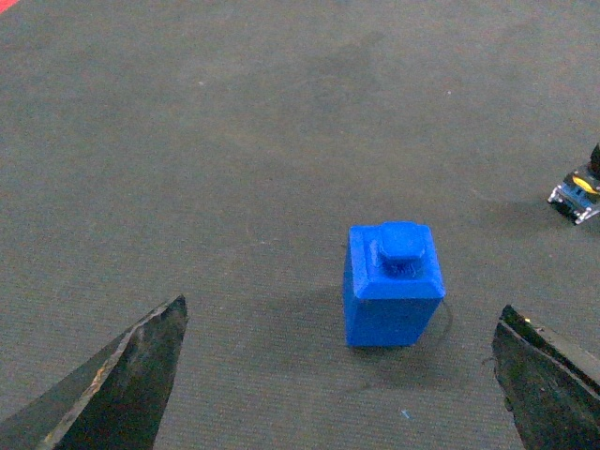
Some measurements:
Roughly how far is the spot at (44, 17) from the spot at (283, 217) in the actual scene? I need it in centimeters. Leave out the unit. Answer: 56.0
Find how much deeper the spot at (61, 86) is than the spot at (227, 417) in this image. I need it in centimeters. Leave out the unit. Answer: 23.2
What's the camera's distance to the spot at (44, 17)? I need it in centimeters. Leave out the unit. Answer: 57.7
From this vantage point, how far off is the spot at (260, 31)? I need it in centimeters. Leave out the unit. Answer: 54.3
Given the spot at (554, 176) and the spot at (257, 400), return the one farther from the camera. Answer: spot at (554, 176)
If you stretched a string from the spot at (257, 400) straight to the spot at (61, 86), how long would it be? I need it in centimeters. Leave out the unit. Answer: 44.7
Can you measure the spot at (554, 176) to the spot at (260, 31)? I need it in centimeters. Leave out the unit. Answer: 42.9
Judge whether the spot at (283, 217) lies more than 70 centimeters away from the camera. Answer: No
